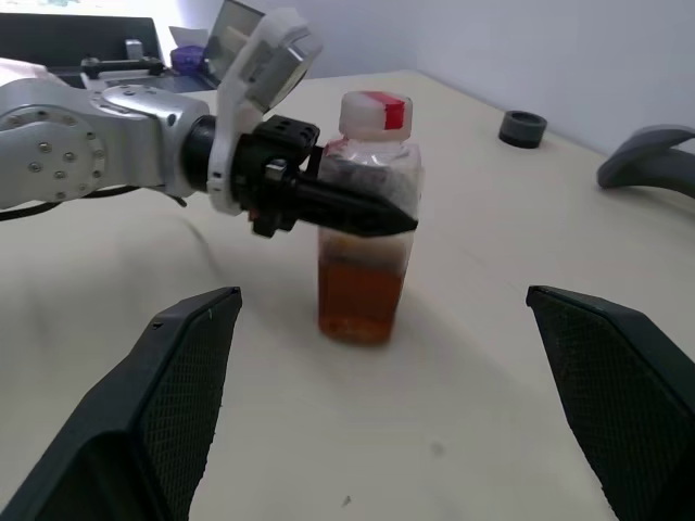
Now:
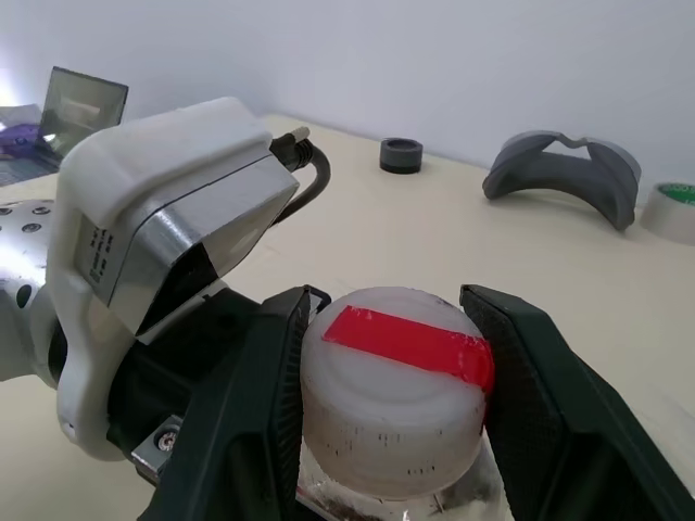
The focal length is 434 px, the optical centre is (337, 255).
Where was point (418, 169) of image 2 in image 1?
[537, 145]
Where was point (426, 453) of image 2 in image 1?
moved
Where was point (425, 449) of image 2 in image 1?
moved
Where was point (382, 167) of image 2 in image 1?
[501, 137]
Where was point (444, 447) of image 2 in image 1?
moved
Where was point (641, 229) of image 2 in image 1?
out of view
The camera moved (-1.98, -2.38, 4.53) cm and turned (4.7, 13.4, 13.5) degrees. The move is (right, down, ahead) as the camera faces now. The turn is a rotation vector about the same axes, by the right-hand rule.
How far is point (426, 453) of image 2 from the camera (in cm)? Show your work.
Same point in image 1: it moved, so can't triangulate
Depth by eye ~ 7.4 cm
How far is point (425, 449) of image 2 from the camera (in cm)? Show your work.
Same point in image 1: it moved, so can't triangulate
Depth by eye ~ 7.4 cm
